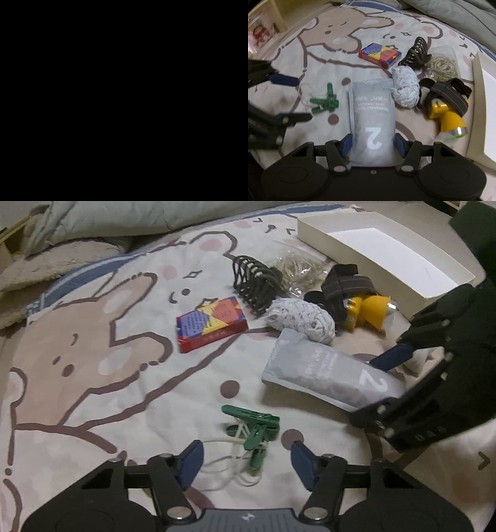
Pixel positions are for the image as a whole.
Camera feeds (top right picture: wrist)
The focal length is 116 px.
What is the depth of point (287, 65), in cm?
25.9
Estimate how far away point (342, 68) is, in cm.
24.4
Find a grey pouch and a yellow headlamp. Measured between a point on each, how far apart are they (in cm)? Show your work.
Grey pouch: pixel (372, 117), depth ≈ 14.0 cm
Yellow headlamp: pixel (449, 116), depth ≈ 15.4 cm
Gap across the image ≈ 12.1 cm
Depth gap = 15.4 - 14.0 = 1.4 cm
Total distance = sqrt(gap across the image^2 + depth gap^2) = sqrt(12.1^2 + 1.4^2) = 12.2 cm
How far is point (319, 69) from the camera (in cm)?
25.2
